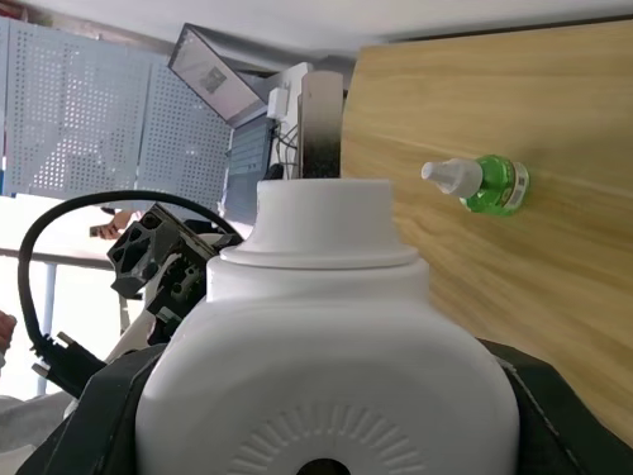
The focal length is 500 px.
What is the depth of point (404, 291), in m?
0.07
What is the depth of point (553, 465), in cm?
6.3
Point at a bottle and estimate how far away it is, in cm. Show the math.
Pixel: (490, 184)
Opposite edges: (422, 174), (527, 190)
Size in the image = √((527 − 422)² + (190 − 174)²) = 106 px
Real size ≈ 7.9 cm
Distance = focal length × real size ÷ size in the image = 500 × 7.9 ÷ 106 = 37.3 cm
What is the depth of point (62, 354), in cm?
21.8
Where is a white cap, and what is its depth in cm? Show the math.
Pixel: (460, 176)
Opposite edges: (423, 178), (481, 178)
Size in the image = 481 − 423 = 58 px
Real size ≈ 4.2 cm
Distance = focal length × real size ÷ size in the image = 500 × 4.2 ÷ 58 = 36.2 cm
